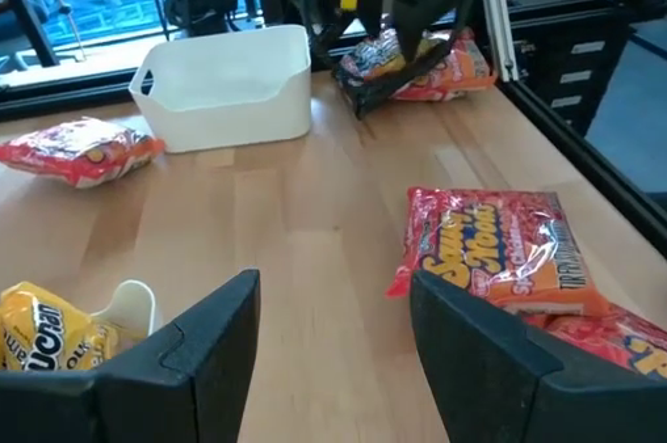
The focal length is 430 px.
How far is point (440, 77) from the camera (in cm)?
48.0
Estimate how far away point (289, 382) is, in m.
0.280
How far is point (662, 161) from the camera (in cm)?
153.0
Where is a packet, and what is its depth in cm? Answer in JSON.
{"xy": [487, 237], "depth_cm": 29.2}
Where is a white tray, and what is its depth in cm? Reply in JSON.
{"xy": [230, 74], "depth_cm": 55.6}
